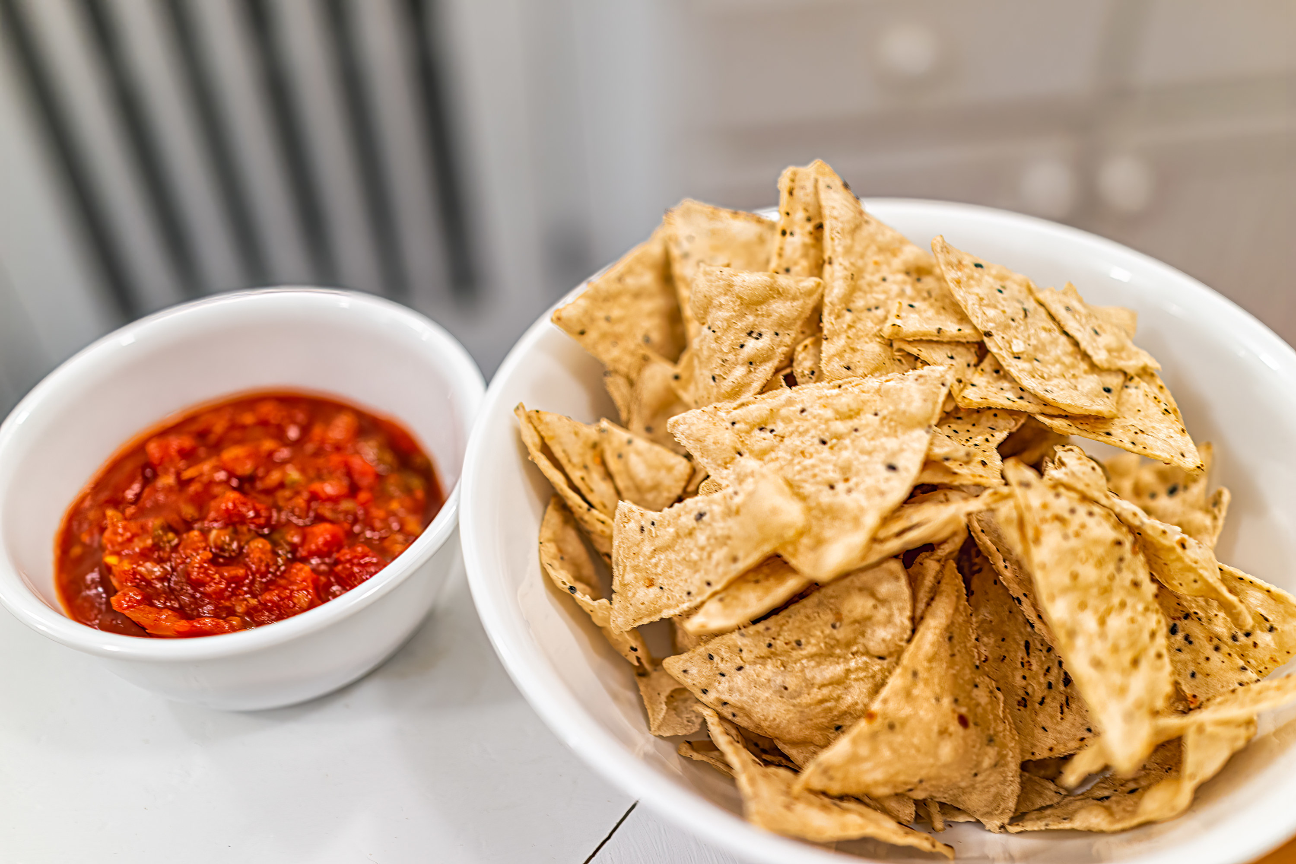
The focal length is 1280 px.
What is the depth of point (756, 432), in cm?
31.0
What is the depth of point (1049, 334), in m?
0.334
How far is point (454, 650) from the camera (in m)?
0.370
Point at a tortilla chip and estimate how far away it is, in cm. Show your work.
Location: (1098, 610)
Edge pixels: (1012, 460), (1147, 755)
Size in the image = √((1147 − 1012)² + (755 − 460)²) = 324 px
Physical size ≈ 6.8 cm
Depth = focal length × physical size ÷ size in the image = 1280 × 6.8 ÷ 324 = 26.9 cm
